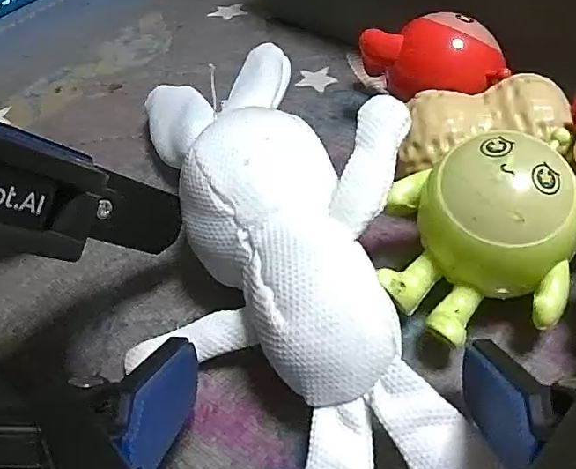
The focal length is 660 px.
extra camera distance the spot at pixel (149, 17) compared to the spot at pixel (546, 256) ... 0.249 m.
viewer distance to the spot at pixel (19, 316) ... 0.232 m.
the spot at pixel (546, 256) to the spot at pixel (19, 316) dist ... 0.186 m.
dist the spot at pixel (149, 17) to the spot at pixel (432, 353) ... 0.334 m.
